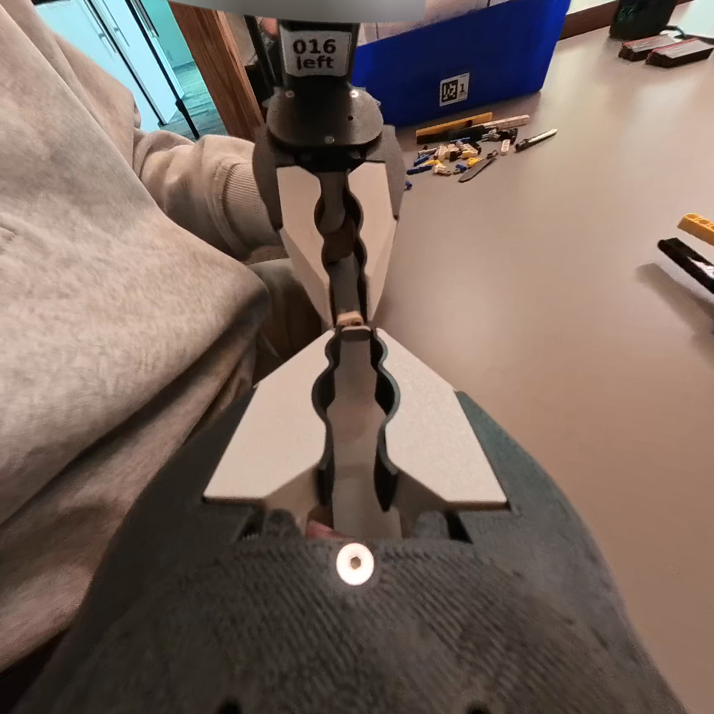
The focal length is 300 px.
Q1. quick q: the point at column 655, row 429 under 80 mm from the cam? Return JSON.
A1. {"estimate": false}

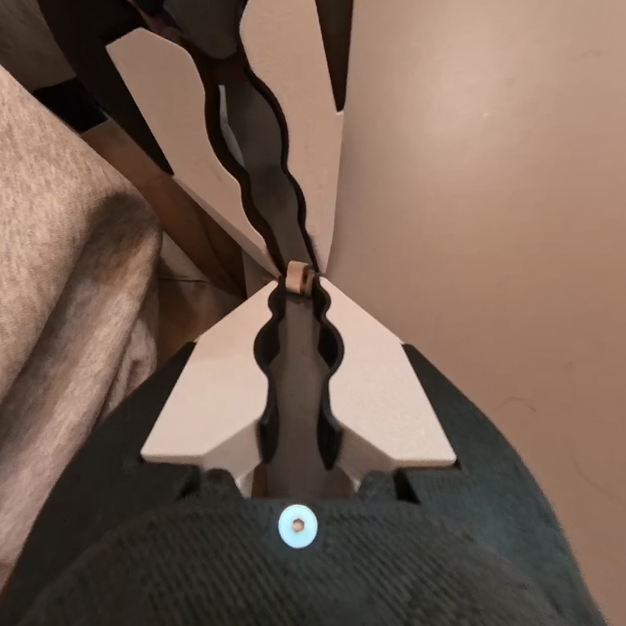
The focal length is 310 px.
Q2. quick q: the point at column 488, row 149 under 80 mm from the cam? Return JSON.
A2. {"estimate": false}

